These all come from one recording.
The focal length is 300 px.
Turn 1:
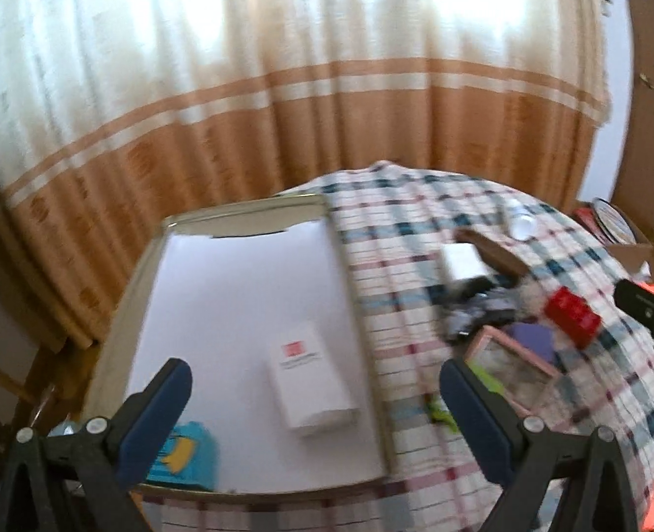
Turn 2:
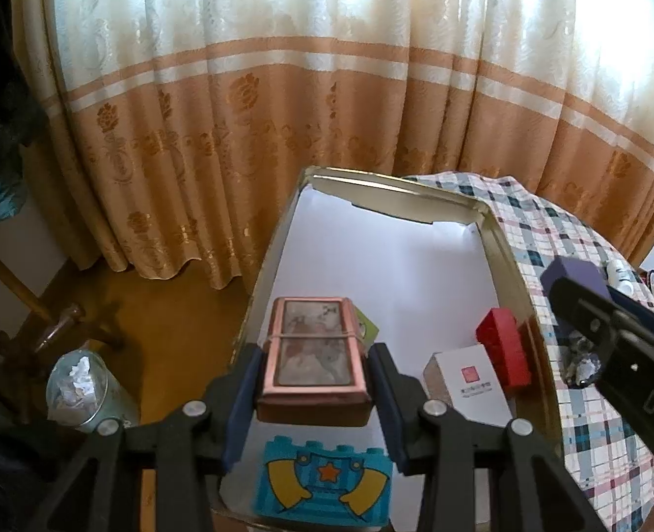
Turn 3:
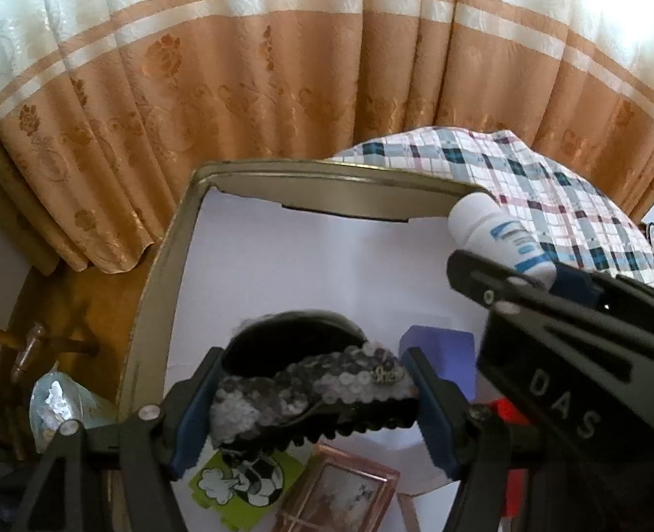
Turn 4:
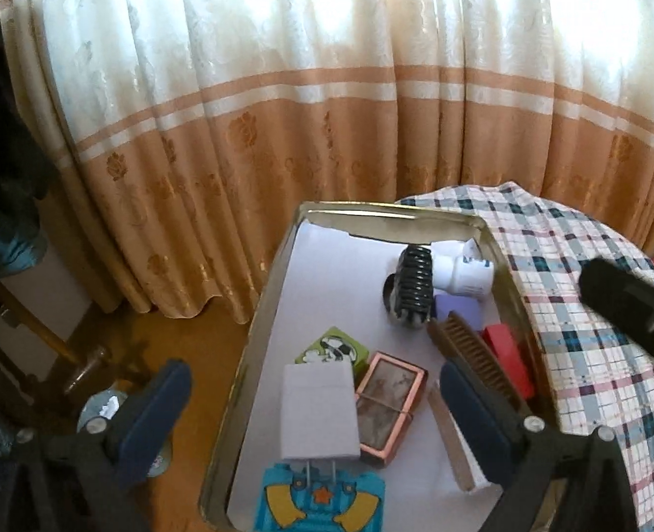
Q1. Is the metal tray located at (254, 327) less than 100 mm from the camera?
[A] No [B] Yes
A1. A

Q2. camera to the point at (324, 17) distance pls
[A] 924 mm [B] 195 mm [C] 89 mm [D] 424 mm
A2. D

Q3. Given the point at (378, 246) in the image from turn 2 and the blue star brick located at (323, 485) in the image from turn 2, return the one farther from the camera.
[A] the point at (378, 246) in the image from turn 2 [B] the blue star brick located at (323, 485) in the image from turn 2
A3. A

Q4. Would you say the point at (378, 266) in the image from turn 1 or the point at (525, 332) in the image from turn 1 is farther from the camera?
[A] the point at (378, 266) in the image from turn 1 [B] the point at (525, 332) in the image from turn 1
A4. A

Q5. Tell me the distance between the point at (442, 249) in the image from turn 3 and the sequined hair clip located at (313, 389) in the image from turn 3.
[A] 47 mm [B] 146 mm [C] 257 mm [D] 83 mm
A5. B

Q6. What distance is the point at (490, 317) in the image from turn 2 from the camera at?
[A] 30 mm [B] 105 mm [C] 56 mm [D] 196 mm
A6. D

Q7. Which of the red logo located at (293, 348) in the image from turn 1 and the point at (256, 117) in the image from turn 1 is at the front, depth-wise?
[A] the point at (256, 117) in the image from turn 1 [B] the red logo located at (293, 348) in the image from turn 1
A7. B

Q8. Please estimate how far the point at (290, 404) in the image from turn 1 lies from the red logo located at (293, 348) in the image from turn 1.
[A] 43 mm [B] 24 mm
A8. A

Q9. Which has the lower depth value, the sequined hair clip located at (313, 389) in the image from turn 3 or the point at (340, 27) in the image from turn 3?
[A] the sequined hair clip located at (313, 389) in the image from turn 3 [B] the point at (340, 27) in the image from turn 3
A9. A

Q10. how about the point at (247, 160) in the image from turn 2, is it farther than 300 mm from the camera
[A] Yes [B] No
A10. A

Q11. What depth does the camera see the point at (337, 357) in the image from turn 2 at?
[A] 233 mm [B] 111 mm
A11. B

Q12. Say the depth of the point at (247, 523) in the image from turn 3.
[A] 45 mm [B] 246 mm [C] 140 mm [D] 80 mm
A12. D

